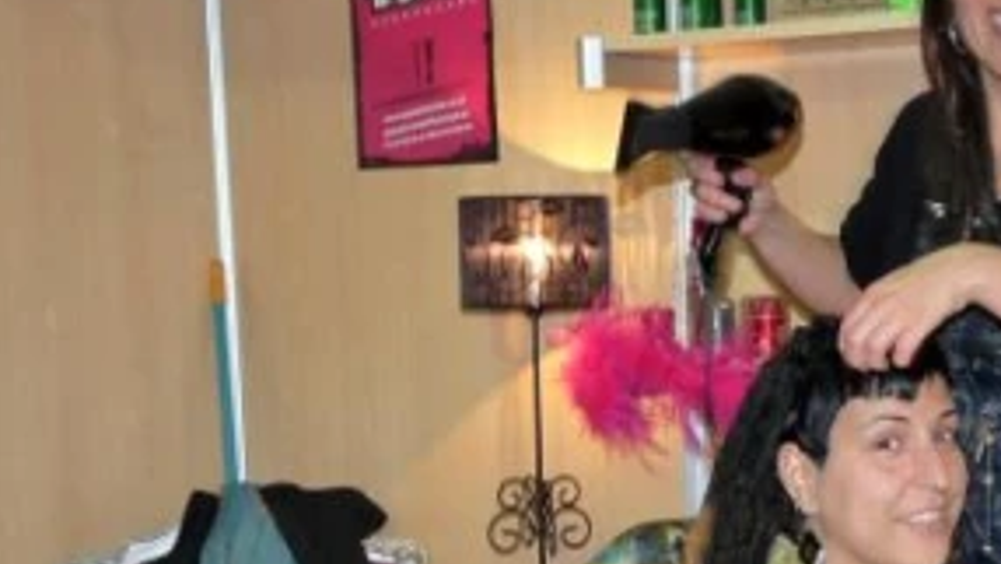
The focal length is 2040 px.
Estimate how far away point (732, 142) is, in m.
2.115
